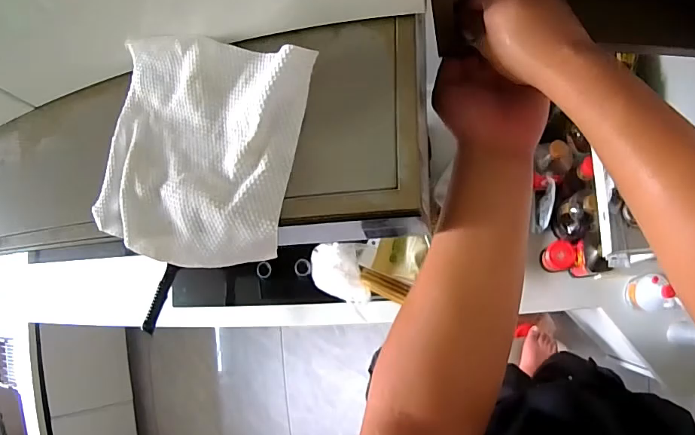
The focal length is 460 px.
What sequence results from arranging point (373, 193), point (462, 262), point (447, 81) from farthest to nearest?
point (447, 81), point (462, 262), point (373, 193)

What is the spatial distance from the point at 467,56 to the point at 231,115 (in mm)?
230

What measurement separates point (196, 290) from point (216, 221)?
38.58 inches

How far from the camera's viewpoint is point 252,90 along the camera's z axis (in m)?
0.341

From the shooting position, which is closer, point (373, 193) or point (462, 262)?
point (373, 193)

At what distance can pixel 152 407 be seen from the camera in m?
1.866

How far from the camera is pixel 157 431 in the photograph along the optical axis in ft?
5.996

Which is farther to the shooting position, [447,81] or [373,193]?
[447,81]

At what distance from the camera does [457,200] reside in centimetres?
37.6

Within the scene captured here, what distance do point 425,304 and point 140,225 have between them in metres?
0.242

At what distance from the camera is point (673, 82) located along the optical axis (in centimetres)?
54.2

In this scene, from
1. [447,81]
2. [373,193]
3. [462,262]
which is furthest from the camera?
[447,81]

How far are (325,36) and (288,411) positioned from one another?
1725 millimetres

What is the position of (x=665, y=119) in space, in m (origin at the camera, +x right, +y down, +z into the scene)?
(0.199, -0.068, 0.241)

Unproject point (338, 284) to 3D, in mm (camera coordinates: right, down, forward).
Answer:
(-23, 150, 1040)

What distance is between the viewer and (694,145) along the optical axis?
0.228 metres

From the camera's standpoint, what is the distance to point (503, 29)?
0.316 meters

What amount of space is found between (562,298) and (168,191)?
0.925 m

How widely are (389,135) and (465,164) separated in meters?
0.089

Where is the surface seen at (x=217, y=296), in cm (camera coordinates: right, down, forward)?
(-38.6, 21.8, 130.1)

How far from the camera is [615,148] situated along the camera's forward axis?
10.57 inches

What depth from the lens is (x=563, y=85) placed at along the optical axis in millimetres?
288
